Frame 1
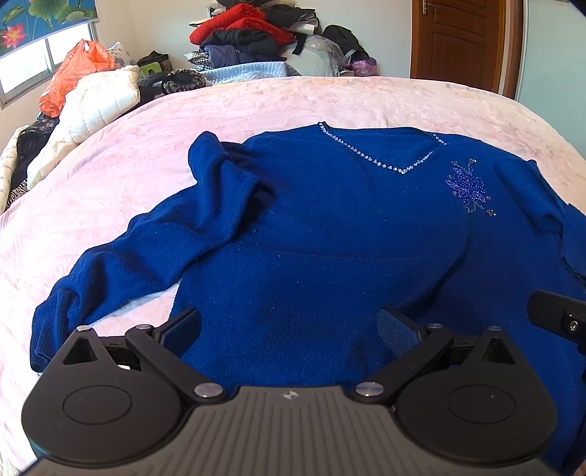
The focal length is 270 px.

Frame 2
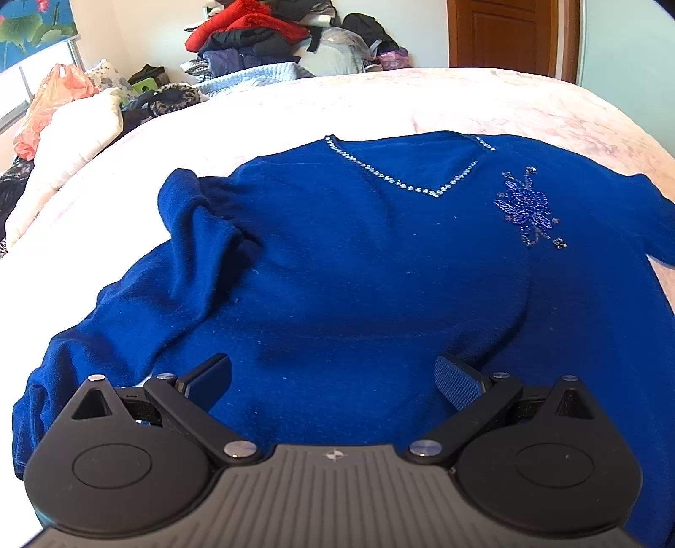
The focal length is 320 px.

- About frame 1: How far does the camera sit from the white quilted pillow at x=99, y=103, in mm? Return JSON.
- {"value_mm": 600}
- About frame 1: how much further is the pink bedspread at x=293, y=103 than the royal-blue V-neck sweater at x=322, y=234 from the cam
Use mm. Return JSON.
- {"value_mm": 275}
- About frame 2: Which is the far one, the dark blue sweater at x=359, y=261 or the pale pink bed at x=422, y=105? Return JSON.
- {"value": "pale pink bed"}
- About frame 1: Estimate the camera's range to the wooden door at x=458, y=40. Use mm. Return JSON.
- {"value_mm": 1531}
